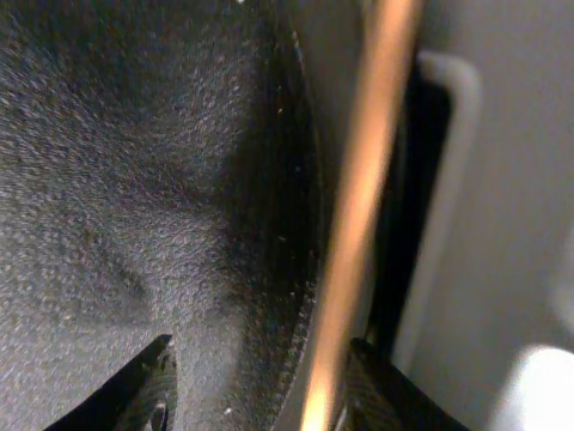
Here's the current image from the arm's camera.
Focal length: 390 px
(1) Guess how far the spot at pixel [284, 24] is from the lens. Use metres.
Solution: 0.088 m
(2) Guess how far the spot at pixel [176, 301] is from the lens. Use metres.
Solution: 0.104 m
(3) Guess how far the spot at pixel [415, 47] is from the lens. Use metres.
Solution: 0.082 m
(4) Guess how far the spot at pixel [499, 141] is from the lens. Use metres.
Solution: 0.070 m
